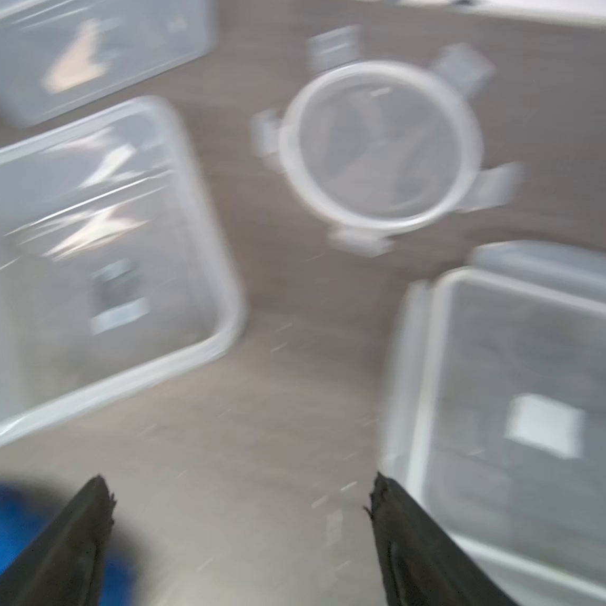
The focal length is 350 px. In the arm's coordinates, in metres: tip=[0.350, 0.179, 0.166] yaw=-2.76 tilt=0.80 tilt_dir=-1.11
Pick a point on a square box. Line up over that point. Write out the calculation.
Square box: pixel (70, 270)
Going straight down, the gripper lands at: (278, 453)
Error right in the image ≈ -0.168 m
Error up in the image ≈ 0.128 m
Image right, in the arm's axes = (cos(yaw), sin(yaw)) = (cos(-2.76), sin(-2.76)) = (-0.928, -0.372)
Image up, in the arm's axes = (-sin(yaw), cos(yaw)) = (0.372, -0.928)
Move = error right × image right + error up × image up = -0.168 × (-0.928, -0.372) + 0.128 × (0.372, -0.928) = (0.204, -0.056) m
New position = tip + move = (0.350, 0.179) + (0.204, -0.056) = (0.554, 0.123) m
Length of the move = √(0.204² + (-0.056)²) = 0.212 m
Lined up already (within 0.02 m)? 0.212 ≥ 0.02, so no
